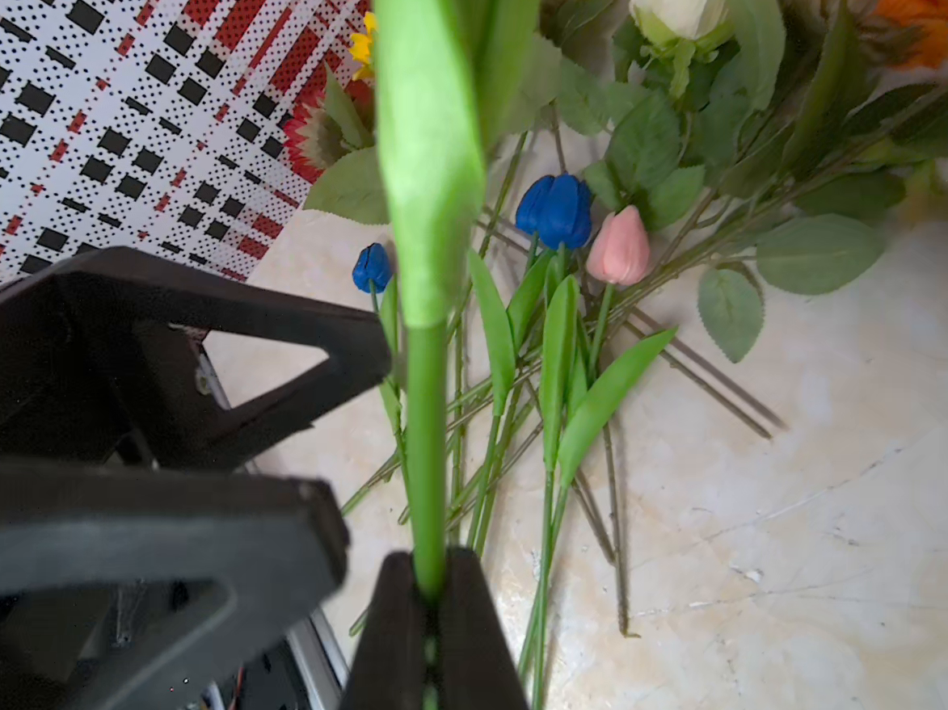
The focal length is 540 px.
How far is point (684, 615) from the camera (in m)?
0.29
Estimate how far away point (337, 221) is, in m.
0.56
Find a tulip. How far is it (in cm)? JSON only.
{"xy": [621, 249], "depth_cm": 32.2}
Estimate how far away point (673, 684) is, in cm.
28.4
